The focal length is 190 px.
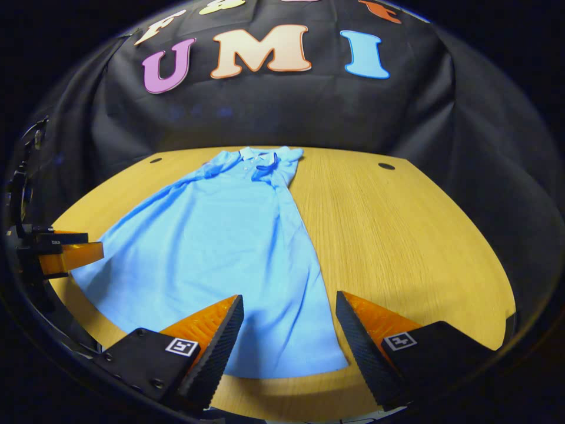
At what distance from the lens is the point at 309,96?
532 mm

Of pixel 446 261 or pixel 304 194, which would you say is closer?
pixel 446 261

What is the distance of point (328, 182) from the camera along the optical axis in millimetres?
401

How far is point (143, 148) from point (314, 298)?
2.795 feet

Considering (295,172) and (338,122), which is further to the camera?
(338,122)

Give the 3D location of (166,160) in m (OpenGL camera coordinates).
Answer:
(-0.436, 0.222, -0.588)

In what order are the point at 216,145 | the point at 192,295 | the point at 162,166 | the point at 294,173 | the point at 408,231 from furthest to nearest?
the point at 216,145, the point at 162,166, the point at 294,173, the point at 408,231, the point at 192,295

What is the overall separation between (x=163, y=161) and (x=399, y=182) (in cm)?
77.6

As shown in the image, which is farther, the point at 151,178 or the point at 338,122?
the point at 338,122

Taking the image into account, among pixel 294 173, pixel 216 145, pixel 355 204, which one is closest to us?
pixel 355 204

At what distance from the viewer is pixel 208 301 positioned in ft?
0.563

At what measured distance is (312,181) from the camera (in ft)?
1.328

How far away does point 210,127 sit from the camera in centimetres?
62.4

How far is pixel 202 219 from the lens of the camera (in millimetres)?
291

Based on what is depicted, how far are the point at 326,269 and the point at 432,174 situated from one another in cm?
79.5

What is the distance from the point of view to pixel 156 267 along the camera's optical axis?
0.198 m

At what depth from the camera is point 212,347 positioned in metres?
0.066

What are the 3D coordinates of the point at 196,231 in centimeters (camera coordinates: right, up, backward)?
(-13.2, -3.3, -26.4)

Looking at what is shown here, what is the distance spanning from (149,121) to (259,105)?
1.485 ft

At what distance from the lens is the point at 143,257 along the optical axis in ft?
0.690

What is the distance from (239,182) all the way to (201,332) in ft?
1.162

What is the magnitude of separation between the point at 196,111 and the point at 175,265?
0.661 meters

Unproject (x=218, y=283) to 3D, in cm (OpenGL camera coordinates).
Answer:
(-7.4, -9.2, -19.2)
